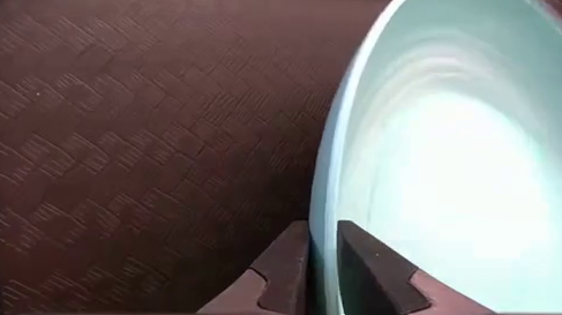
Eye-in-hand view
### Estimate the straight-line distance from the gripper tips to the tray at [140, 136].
Roughly 8.4 centimetres.

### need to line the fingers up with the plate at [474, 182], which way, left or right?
I'm going with right.

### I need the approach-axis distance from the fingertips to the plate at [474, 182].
Roughly 7.2 centimetres ahead of the tips.

